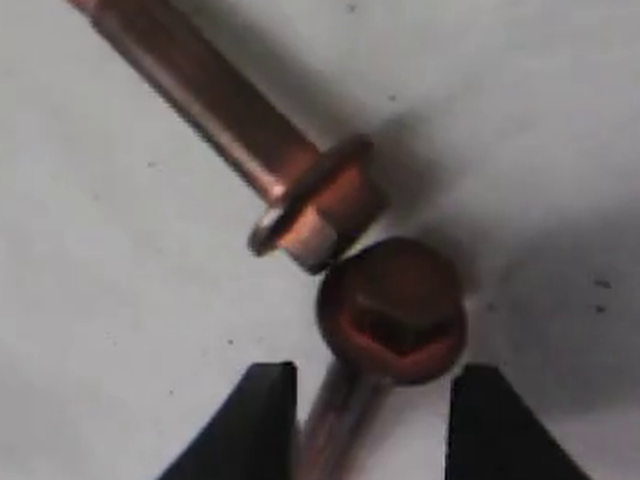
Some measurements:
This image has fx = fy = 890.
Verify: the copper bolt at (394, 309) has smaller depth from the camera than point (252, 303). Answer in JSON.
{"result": true}
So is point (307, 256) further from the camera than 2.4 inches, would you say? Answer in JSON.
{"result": true}
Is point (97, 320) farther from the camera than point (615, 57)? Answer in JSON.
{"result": true}
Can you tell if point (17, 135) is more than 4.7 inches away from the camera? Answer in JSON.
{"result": true}
